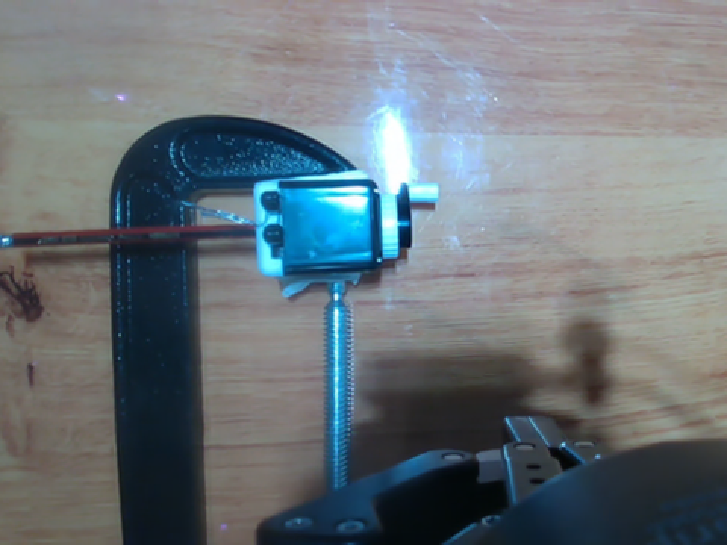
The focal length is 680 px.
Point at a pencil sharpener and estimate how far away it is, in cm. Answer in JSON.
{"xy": [333, 227], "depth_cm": 32.3}
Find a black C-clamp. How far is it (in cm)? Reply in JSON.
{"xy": [209, 153], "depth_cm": 38.8}
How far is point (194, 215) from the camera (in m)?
0.394
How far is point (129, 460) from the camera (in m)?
0.398
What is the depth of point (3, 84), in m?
0.394
